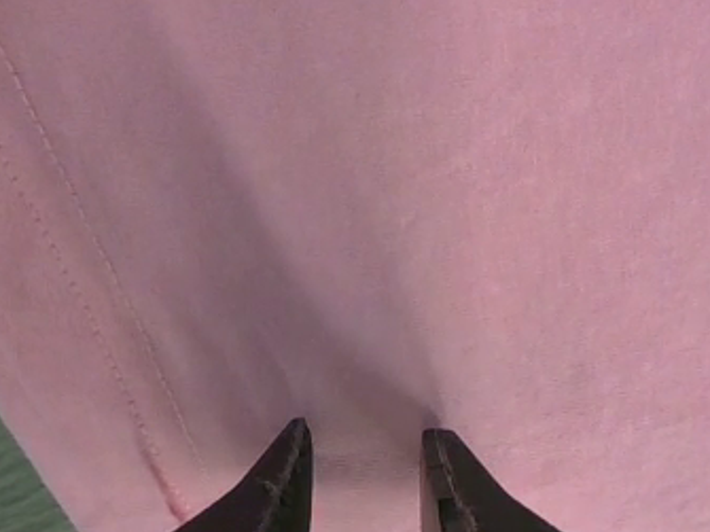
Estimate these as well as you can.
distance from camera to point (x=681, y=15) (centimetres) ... 12.2
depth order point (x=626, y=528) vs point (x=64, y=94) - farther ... point (x=626, y=528)
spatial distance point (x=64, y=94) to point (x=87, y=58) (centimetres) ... 0.7
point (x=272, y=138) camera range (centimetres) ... 12.8
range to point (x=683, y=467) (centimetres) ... 15.9
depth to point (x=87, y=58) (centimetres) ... 12.2
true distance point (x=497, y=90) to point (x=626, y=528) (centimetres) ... 9.5
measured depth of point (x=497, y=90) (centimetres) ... 12.6
